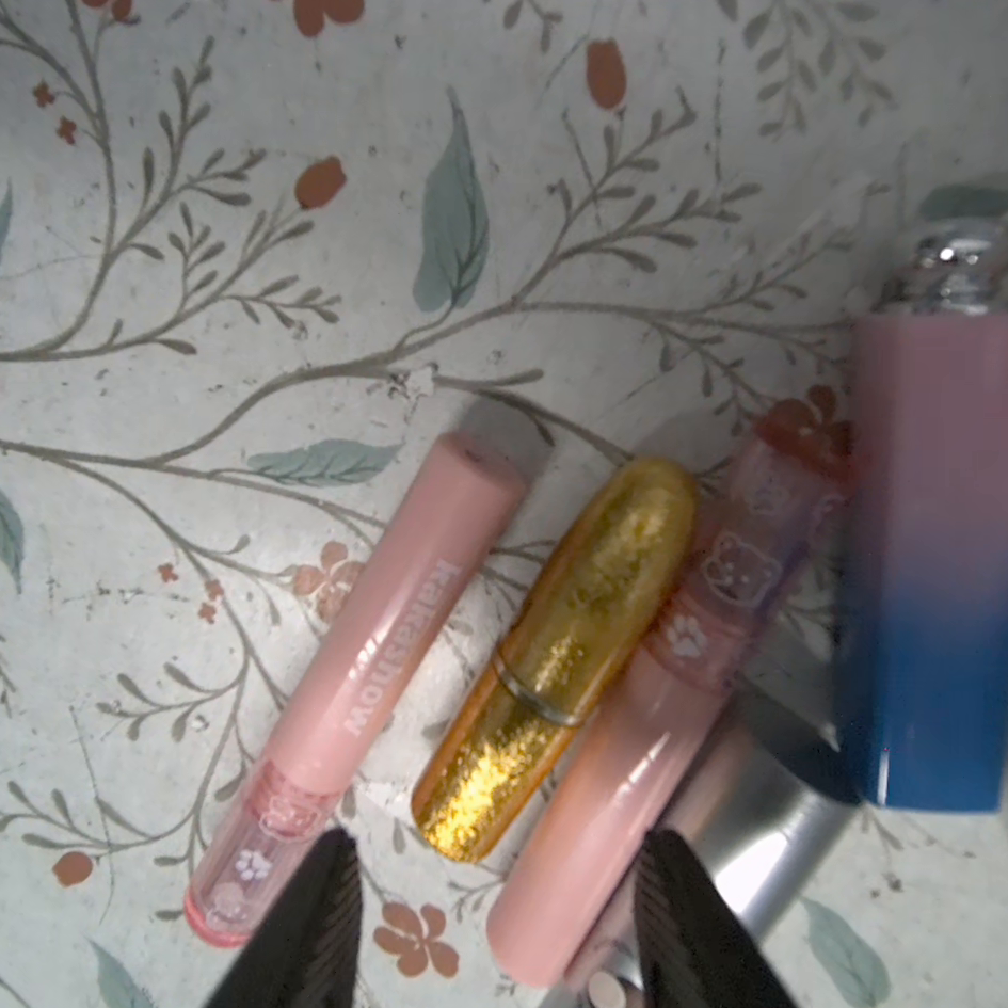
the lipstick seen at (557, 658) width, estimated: 1.8 cm
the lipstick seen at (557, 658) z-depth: 11.8 cm
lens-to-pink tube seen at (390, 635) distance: 12.4 cm
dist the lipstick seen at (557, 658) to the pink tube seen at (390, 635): 2.9 cm
